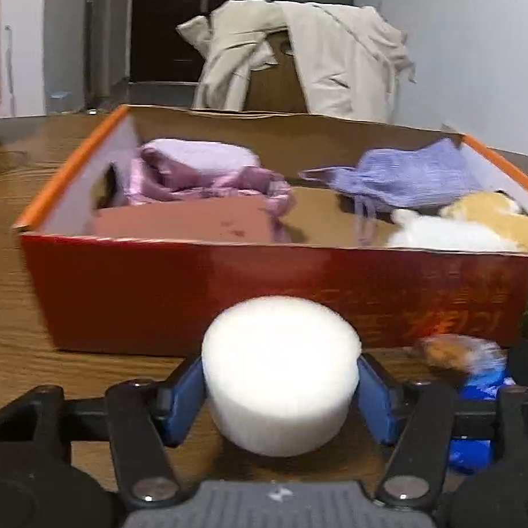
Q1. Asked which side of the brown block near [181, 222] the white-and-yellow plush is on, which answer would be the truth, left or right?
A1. Right.

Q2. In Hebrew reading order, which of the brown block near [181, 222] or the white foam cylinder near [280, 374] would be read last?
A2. The brown block.

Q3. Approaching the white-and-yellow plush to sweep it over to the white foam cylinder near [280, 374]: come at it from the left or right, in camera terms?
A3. Right.

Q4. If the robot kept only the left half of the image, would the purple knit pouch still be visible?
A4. No.

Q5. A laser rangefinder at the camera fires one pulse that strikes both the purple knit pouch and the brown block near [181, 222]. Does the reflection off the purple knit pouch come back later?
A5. Yes.

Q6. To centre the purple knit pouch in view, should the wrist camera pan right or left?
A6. Right.

